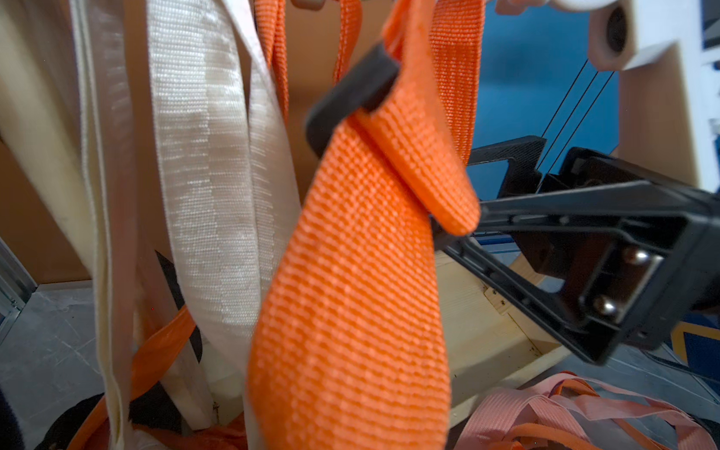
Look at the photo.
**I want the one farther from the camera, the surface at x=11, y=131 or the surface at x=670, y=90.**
the surface at x=670, y=90

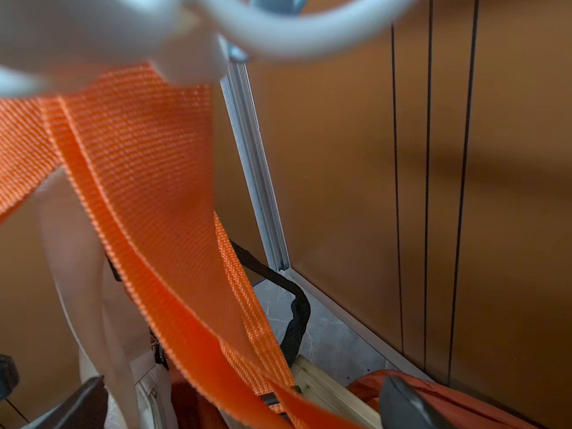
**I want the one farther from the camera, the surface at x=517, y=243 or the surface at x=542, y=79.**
the surface at x=517, y=243

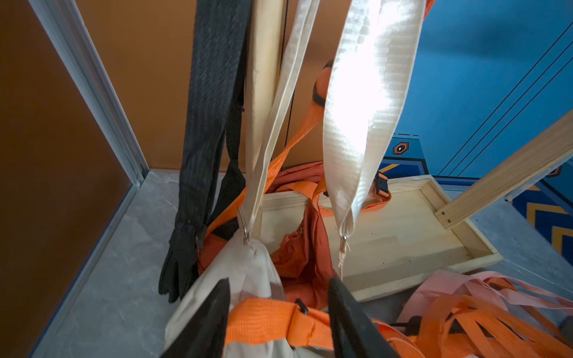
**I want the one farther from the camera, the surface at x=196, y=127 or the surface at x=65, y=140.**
the surface at x=65, y=140

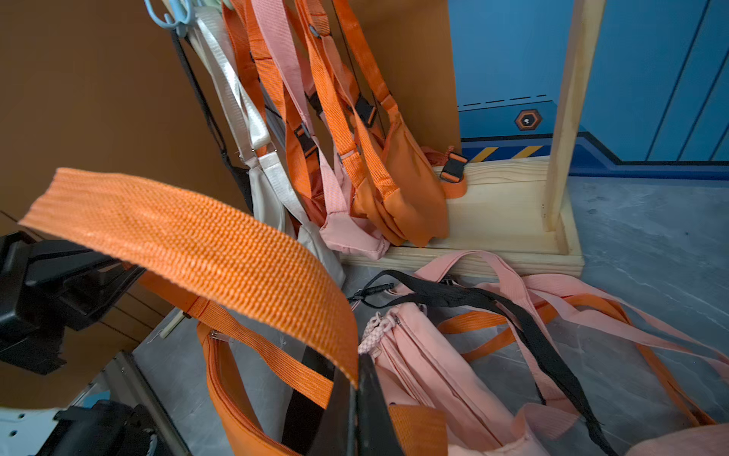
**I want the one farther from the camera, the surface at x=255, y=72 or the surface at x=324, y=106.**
the surface at x=255, y=72

